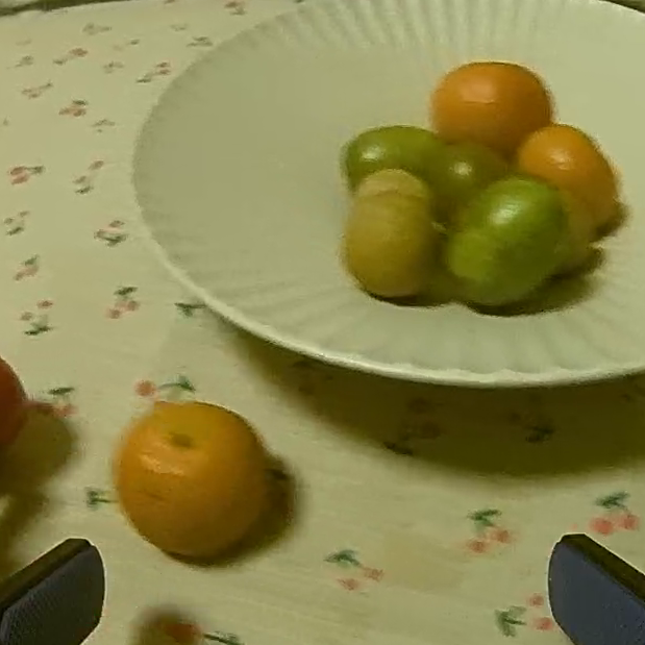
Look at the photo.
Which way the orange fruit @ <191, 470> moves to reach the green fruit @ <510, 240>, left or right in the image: right.
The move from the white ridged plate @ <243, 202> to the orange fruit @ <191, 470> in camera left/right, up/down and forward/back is 0.5 cm to the left, 7.1 cm down and 6.0 cm back.
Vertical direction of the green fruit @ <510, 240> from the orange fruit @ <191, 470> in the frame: up
